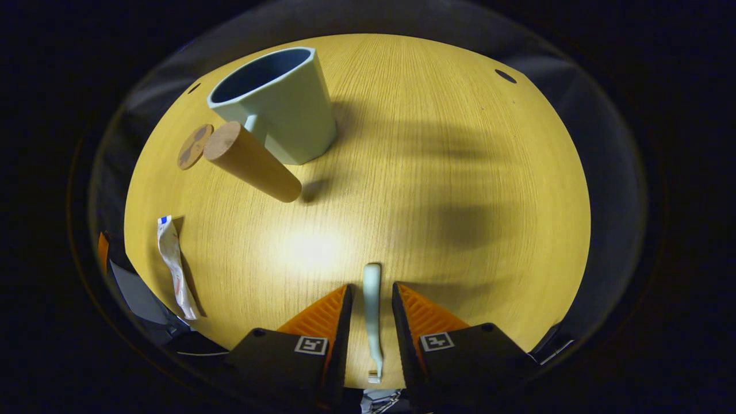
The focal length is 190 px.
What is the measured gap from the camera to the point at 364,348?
13.0cm

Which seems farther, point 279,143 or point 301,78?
point 279,143

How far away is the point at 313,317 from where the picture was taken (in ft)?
0.298

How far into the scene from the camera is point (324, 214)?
0.150 metres

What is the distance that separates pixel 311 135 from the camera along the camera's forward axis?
126 mm

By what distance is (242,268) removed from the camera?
0.145 metres

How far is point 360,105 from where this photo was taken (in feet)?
0.545

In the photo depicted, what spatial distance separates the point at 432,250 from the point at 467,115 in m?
0.172

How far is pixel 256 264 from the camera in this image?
145 mm

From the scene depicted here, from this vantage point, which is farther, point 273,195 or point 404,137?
point 404,137

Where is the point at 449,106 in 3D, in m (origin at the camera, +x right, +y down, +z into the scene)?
(0.093, -0.137, 0.164)

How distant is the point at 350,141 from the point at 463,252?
150 mm

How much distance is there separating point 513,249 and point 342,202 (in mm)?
172

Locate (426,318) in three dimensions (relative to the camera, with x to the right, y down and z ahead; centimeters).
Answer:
(3.4, 7.1, 8.8)

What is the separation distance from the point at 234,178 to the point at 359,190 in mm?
138

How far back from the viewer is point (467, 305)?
13.2cm

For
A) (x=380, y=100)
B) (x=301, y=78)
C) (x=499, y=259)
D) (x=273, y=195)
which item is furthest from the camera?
(x=380, y=100)
